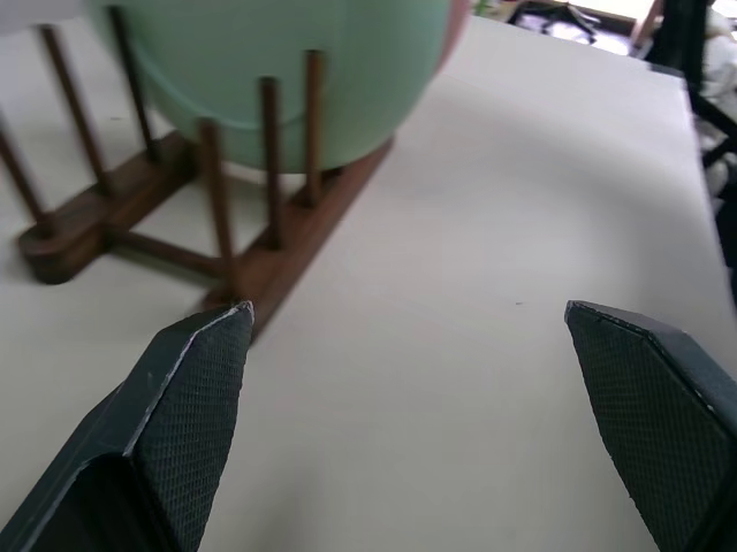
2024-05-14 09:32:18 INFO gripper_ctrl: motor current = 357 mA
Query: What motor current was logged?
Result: 357 mA
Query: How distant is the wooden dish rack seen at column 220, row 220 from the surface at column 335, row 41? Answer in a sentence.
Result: The segment joining the surface at column 335, row 41 and the wooden dish rack seen at column 220, row 220 has a length of 94 millimeters.
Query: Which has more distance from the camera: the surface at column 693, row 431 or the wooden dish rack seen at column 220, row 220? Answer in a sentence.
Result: Comparing how far the wooden dish rack seen at column 220, row 220 and the surface at column 693, row 431 are from the camera, the farther is the wooden dish rack seen at column 220, row 220.
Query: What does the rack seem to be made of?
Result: Dark brown wood
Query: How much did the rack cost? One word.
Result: Unknown
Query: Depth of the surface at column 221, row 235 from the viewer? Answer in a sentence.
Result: The camera is separated from the surface at column 221, row 235 by 180 millimeters.
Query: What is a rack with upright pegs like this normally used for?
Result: It is normally used to hold plates or other dishes upright.
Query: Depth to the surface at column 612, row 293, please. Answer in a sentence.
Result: In camera coordinates, the surface at column 612, row 293 has a depth of 249 millimeters.
